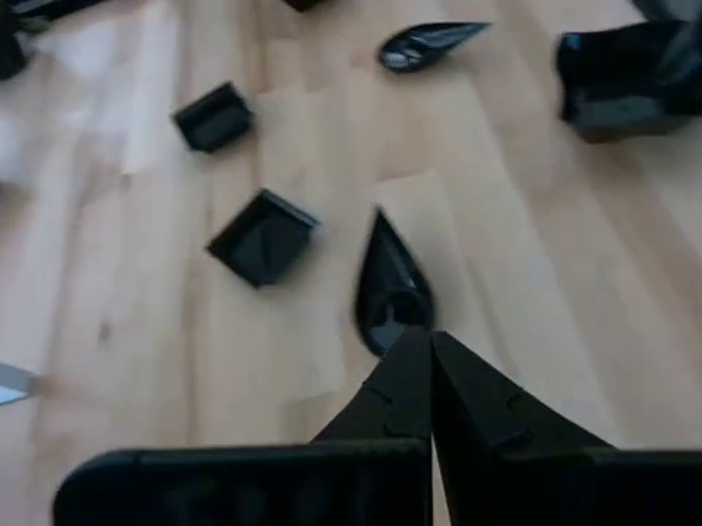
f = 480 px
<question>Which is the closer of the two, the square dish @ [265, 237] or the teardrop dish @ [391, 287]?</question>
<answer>The teardrop dish</answer>
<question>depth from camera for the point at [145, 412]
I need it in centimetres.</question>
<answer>30.8 cm</answer>
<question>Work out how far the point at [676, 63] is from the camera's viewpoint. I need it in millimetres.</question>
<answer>290 mm</answer>
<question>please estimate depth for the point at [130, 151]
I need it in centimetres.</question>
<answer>44.8 cm</answer>
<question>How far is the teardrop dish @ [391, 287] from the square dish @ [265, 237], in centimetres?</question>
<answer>10.5 cm</answer>
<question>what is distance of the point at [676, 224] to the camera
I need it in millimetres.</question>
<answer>261 mm</answer>
